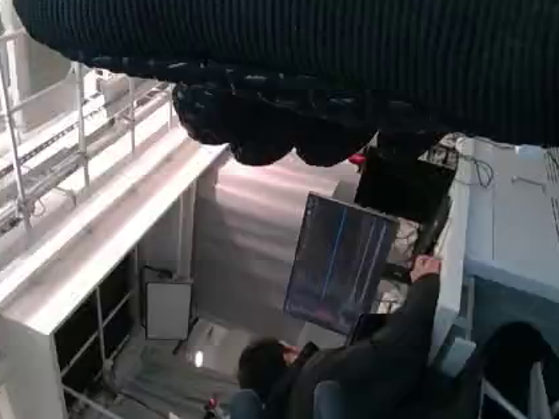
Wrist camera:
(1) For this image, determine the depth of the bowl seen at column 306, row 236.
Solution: I don't see any bowl in this image.
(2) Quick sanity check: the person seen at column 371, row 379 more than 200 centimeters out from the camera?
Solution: no
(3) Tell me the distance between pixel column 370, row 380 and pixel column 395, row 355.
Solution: Best guess: 7.2 centimeters.
